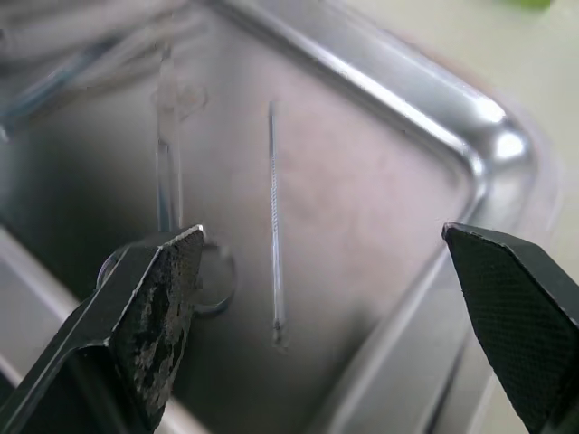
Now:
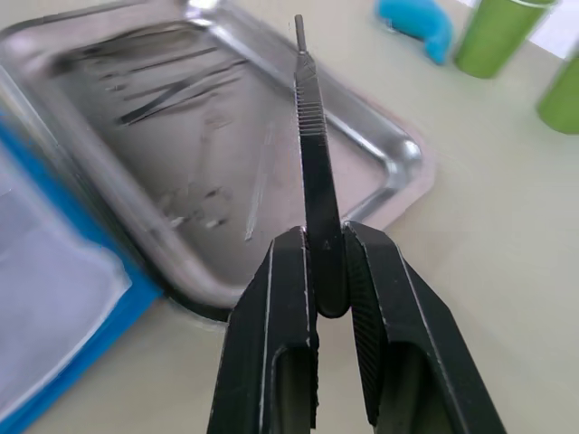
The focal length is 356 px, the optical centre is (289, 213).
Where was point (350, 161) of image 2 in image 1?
[405, 154]
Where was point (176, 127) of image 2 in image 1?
[109, 122]
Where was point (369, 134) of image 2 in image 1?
[431, 108]
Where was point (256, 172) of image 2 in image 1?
[264, 193]
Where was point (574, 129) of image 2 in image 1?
out of view
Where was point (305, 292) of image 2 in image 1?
on the gripper
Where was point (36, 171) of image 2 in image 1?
out of view
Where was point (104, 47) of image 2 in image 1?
out of view
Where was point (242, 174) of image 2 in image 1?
[242, 203]
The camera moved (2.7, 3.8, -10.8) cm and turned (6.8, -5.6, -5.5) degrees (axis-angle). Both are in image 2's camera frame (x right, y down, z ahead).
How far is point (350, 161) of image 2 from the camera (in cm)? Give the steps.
In image 1: (405, 154)
Lens distortion: small
Corrected for the turn = (405, 154) rotated by (-6.8, 5.6, 5.5) degrees = (447, 209)
Shift in x = 447 - 350 = 97 px
Pixels from centre = 447 - 289 = 158 px
Depth = (focal length · move right - pixels from centre · move ahead) / shift = (356 · 2.7 - 158 · (-10.8)) / 97 = (961.2 - (-1706.4)) / 97 = 2667.6 / 97 = 27.5 cm
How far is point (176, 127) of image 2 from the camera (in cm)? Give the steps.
In image 1: (109, 122)
Lens distortion: small
Corrected for the turn = (109, 122) rotated by (-6.8, 5.6, 5.5) degrees = (161, 155)
Shift in y = 155 - 127 = 28 px
Pixels from centre = 155 - 213 = -58 px
Depth = (focal length · move down - pixels from centre · move ahead) / shift = (356 · 3.8 - (-58) · (-10.8)) / 28 = (1352.8 - 626.4) / 28 = 726.4 / 28 = 25.9 cm
